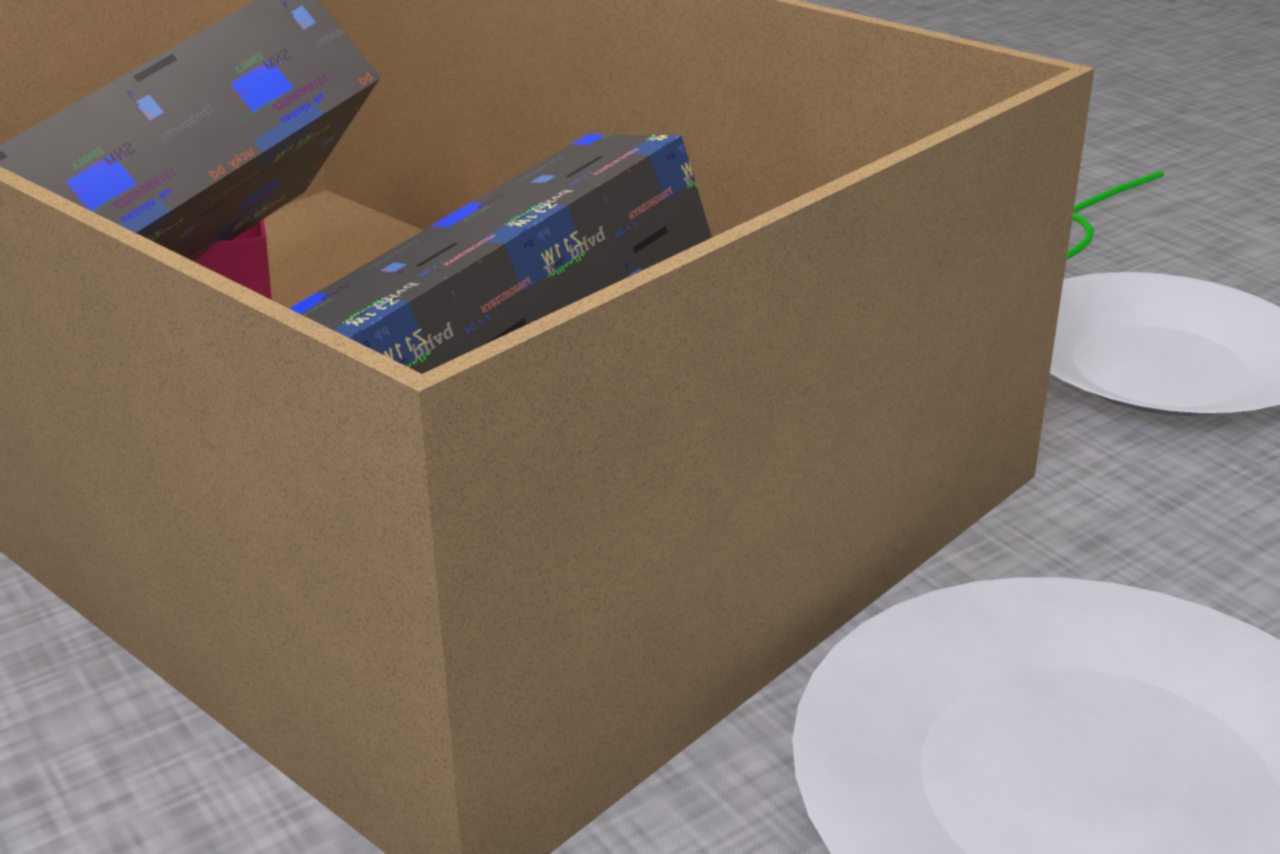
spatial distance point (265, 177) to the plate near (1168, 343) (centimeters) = 54
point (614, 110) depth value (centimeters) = 91
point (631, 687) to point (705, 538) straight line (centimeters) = 6
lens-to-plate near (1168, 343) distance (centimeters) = 93
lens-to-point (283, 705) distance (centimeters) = 60
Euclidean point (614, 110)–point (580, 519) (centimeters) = 44
